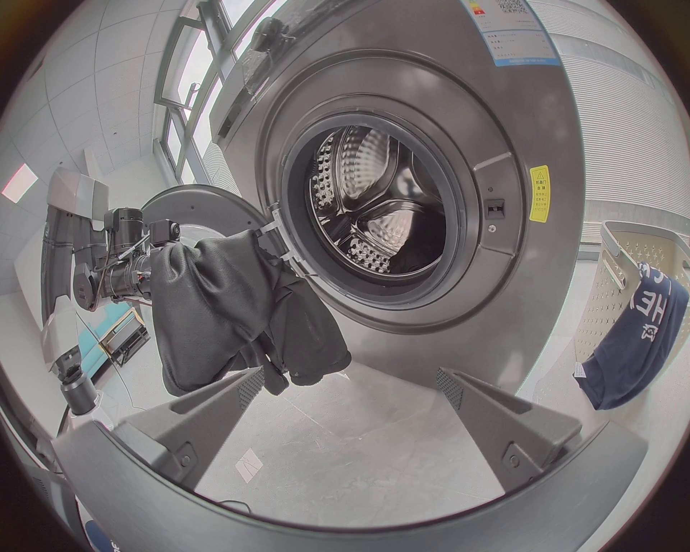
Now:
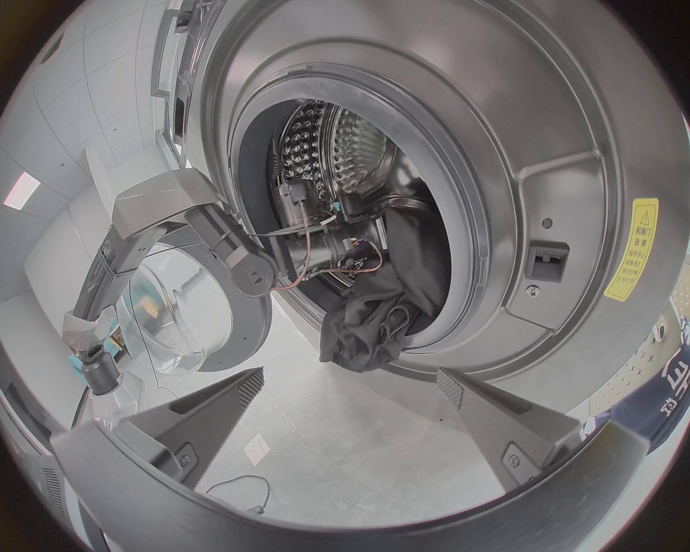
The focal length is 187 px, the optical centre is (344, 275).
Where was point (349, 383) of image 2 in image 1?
[356, 369]
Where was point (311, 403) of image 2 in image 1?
[321, 391]
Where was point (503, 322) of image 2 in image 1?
[481, 255]
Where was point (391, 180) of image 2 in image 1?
[392, 188]
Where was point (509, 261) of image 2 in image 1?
[476, 214]
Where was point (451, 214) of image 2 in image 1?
[444, 190]
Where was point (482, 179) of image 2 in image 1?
[457, 172]
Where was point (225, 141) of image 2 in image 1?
[281, 144]
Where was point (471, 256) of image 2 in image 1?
[456, 212]
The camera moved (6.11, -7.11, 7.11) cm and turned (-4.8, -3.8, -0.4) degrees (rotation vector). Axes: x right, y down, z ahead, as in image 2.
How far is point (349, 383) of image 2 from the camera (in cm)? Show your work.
Match in image 1: (356, 369)
Lens distortion: too large to triangulate
Estimated depth ~ 52.4 cm
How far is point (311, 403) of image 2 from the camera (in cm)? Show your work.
Match in image 1: (321, 391)
Lens distortion: too large to triangulate
Estimated depth ~ 50.8 cm
